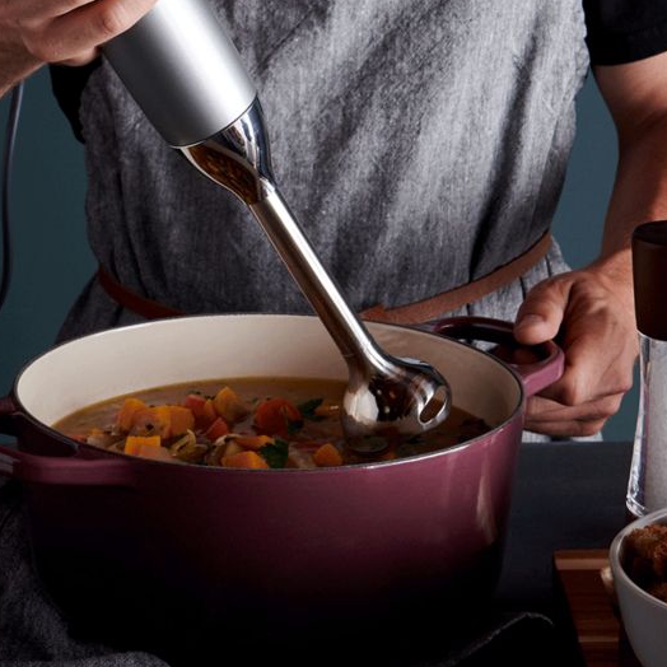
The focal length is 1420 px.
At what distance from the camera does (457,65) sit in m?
1.39

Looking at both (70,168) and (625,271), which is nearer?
(625,271)

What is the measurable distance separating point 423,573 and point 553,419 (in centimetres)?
40

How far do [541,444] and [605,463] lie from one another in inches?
2.4

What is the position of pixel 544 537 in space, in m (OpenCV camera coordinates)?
(0.16, 0.15, 1.06)

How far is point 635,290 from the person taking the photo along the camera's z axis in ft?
2.97

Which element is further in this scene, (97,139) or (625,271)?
(97,139)

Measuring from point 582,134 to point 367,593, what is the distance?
5.70 feet

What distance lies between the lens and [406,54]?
4.54ft

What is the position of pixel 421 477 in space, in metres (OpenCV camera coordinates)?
(0.05, 0.08, 0.81)

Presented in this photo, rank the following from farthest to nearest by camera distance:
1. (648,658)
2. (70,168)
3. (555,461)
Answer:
(70,168) > (555,461) > (648,658)

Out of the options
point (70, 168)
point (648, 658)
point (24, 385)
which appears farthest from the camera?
point (70, 168)

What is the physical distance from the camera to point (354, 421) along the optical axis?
0.99 meters

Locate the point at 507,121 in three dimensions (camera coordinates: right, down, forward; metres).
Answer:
(0.18, -0.22, 1.46)

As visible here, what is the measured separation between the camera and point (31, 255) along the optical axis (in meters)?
2.45

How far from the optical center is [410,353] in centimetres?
106

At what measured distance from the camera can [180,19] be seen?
2.67 feet

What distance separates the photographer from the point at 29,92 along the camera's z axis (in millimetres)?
2377

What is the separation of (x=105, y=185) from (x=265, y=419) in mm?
518

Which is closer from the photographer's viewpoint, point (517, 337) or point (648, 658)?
point (648, 658)

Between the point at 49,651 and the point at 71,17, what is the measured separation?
1.26 feet

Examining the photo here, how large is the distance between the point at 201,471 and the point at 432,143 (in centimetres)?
70

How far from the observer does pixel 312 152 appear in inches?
55.0
